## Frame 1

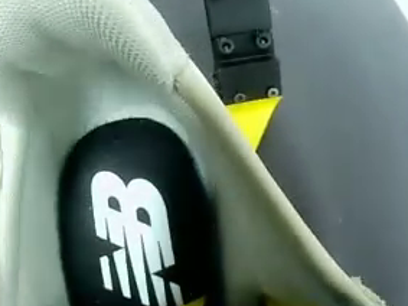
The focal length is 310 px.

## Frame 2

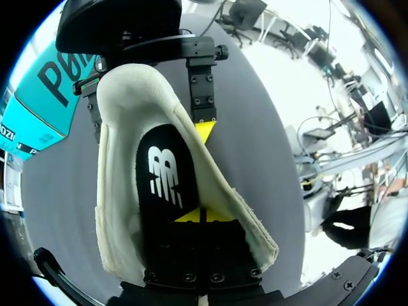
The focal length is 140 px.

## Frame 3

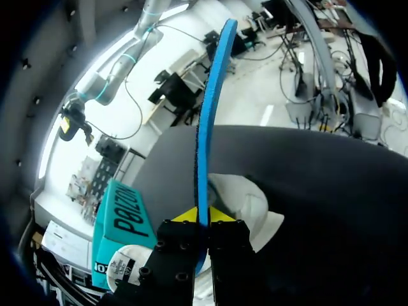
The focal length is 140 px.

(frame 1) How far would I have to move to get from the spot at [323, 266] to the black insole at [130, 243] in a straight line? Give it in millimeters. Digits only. 70
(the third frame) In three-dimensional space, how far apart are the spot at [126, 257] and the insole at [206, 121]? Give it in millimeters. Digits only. 165
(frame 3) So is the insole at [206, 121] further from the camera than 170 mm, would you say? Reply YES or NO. NO
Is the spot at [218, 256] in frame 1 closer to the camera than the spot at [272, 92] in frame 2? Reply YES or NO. YES
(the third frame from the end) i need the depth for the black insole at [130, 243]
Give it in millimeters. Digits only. 109
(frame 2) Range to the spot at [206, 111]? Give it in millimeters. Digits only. 112
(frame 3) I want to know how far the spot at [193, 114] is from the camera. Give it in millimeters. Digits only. 2460
